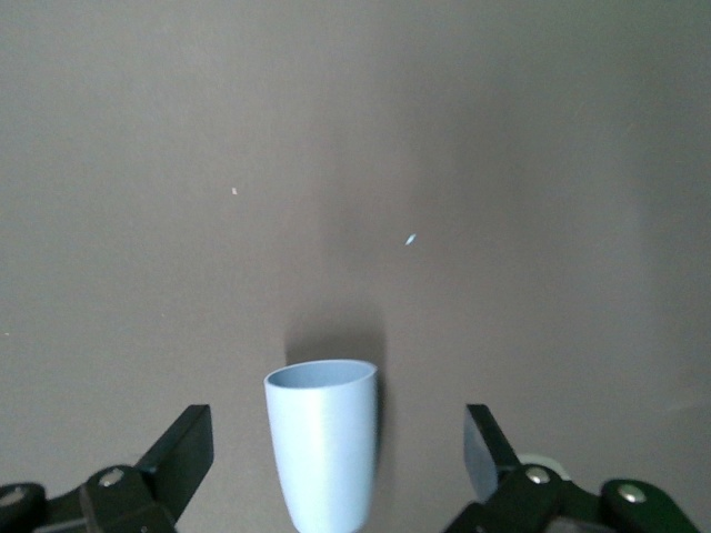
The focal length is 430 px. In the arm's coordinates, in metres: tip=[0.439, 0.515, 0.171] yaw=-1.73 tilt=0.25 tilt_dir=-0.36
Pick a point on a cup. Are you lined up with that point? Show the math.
Cup: at (322, 402)
Spot straight below the gripper: (332, 373)
Gap right in the picture ≈ -0.007 m
Gap up in the picture ≈ -0.014 m
Picture right, in the arm's axes = (cos(yaw), sin(yaw)) = (cos(-1.73), sin(-1.73)) = (-0.159, -0.987)
Picture up, in the arm's axes = (-sin(yaw), cos(yaw)) = (0.987, -0.159)
Move = gap right × picture right + gap up × picture up = -0.007 × (-0.159, -0.987) + (-0.014) × (0.987, -0.159) = (-0.013, 0.009) m
New position = tip + move = (0.439, 0.515) + (-0.013, 0.009) = (0.426, 0.524) m
Distance to move = √((-0.013)² + 0.009²) = 0.016 m
Lined up (within 0.02 m)? 0.016 < 0.02, so yes
